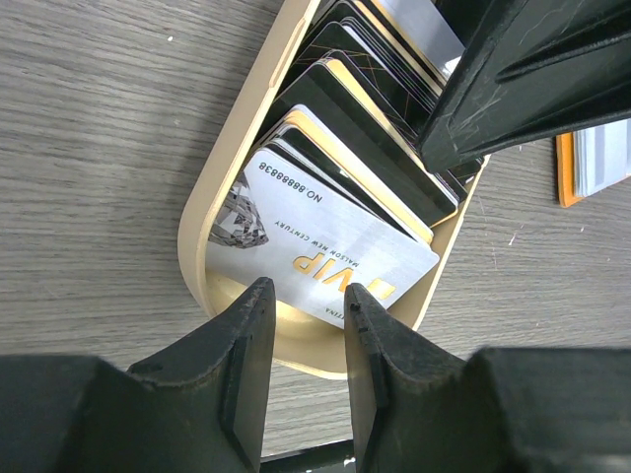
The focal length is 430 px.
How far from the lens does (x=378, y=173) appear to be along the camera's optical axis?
0.16 metres

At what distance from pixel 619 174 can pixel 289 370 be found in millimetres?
265

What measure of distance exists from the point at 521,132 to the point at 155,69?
130 millimetres

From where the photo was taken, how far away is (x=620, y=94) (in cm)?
12.7

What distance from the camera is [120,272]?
161 millimetres

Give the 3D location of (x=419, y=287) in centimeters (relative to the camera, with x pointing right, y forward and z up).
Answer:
(4.4, 18.1, -2.2)

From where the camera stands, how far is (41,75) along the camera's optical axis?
140 mm

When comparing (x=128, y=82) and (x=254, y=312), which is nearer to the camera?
(x=254, y=312)

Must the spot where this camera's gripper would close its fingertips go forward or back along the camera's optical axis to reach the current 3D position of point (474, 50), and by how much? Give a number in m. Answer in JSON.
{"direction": "back", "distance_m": 0.026}

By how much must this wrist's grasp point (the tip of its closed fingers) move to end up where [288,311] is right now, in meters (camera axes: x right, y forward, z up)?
(-0.009, 0.030, -0.013)

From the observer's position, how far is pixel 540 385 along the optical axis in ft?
0.11

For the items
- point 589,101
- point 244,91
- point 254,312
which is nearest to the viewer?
point 254,312

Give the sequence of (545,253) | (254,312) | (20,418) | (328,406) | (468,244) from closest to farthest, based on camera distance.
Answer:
(20,418)
(254,312)
(328,406)
(468,244)
(545,253)

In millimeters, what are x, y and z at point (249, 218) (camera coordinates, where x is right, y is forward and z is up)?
(-23, 148, 6)

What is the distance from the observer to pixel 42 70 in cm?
14.0

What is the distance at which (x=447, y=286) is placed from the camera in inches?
9.72

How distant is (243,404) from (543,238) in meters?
0.27

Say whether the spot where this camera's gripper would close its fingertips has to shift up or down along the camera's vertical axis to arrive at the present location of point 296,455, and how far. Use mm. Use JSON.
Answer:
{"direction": "down", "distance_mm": 92}

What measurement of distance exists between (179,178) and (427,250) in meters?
0.10

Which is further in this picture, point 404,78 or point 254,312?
point 404,78

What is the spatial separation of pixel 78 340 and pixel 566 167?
289 mm

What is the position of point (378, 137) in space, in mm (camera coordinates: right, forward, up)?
(23, 155, 36)

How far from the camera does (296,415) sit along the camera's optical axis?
210 millimetres

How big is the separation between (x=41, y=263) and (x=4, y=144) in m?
0.04

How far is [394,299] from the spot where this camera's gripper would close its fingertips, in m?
0.05

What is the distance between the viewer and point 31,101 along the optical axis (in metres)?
0.14

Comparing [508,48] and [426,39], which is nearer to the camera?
[508,48]
